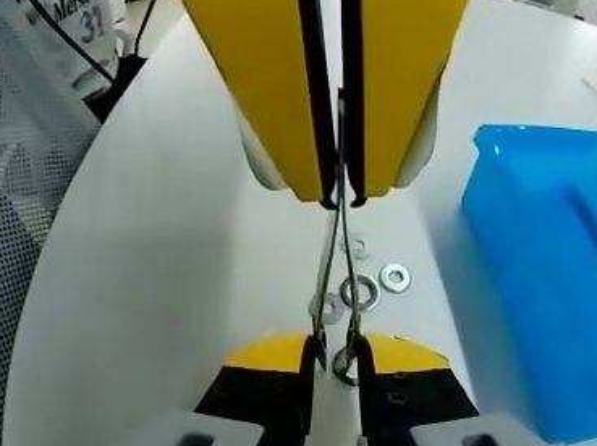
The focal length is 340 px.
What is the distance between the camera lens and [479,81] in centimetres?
29.0

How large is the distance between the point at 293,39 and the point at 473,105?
0.914ft

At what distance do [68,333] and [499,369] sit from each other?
209 millimetres

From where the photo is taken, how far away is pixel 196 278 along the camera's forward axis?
6.50 inches

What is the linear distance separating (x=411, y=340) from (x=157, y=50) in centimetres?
39.1

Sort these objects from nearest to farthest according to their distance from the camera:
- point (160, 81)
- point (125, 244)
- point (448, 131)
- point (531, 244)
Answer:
point (531, 244), point (125, 244), point (448, 131), point (160, 81)

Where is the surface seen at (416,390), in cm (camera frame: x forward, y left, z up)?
(7.3, -2.7, -4.2)

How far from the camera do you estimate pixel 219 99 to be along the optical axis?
26.7 centimetres

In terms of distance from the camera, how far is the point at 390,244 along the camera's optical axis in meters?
0.17

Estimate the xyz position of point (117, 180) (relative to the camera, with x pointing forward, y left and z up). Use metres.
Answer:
(0.210, 0.124, 0.025)

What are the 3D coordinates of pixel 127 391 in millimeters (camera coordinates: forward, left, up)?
(127, 78, -77)

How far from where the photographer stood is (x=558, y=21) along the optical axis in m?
0.53

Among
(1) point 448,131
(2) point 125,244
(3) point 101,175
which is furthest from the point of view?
(1) point 448,131

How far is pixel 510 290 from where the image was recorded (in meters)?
0.14

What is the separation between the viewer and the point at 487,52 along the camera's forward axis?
0.34 m

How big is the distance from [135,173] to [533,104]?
0.36 metres

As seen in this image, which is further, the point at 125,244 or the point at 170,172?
the point at 170,172

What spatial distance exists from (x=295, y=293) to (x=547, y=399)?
12.7 centimetres

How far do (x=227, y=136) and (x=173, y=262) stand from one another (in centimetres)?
10.5

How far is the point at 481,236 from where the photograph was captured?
0.17 m

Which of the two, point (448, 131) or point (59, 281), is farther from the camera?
point (448, 131)

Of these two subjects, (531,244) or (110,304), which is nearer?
(531,244)

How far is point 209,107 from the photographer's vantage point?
25.9cm
